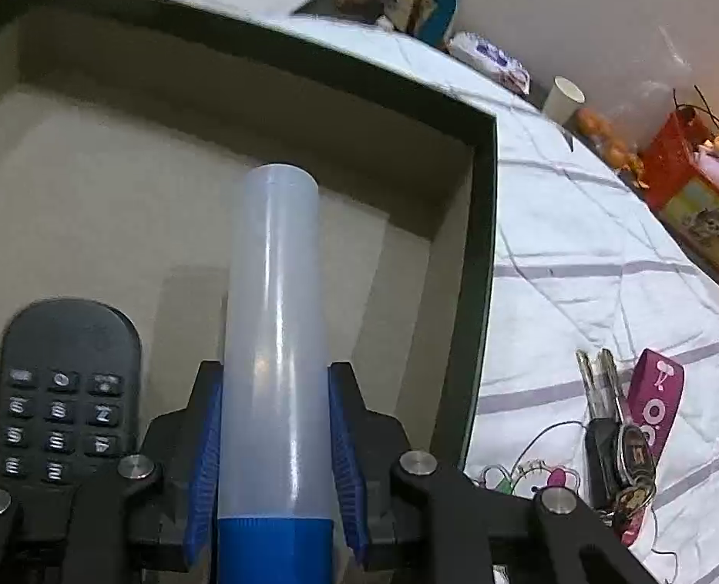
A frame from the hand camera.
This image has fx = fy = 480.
the white striped bedcover located at (628, 283) depth from viewpoint = 9 in
the white striped bedcover located at (628, 283) to the black remote located at (61, 394) dist = 11 in
depth reading for the blue cap located at (275, 581) = 3 in
camera depth of the pink tag located at (660, 385) = 8 in
nearer to lens (the point at (388, 495) / the black remote located at (61, 394)) = the point at (388, 495)
